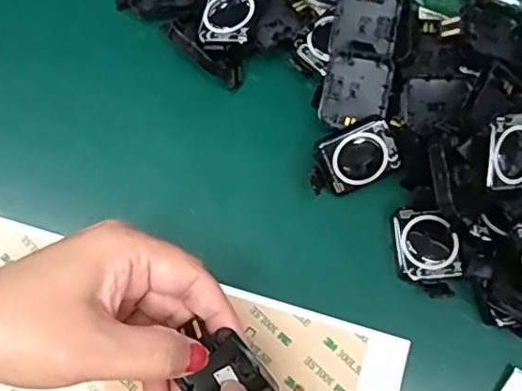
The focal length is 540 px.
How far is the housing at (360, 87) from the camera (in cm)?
28.6
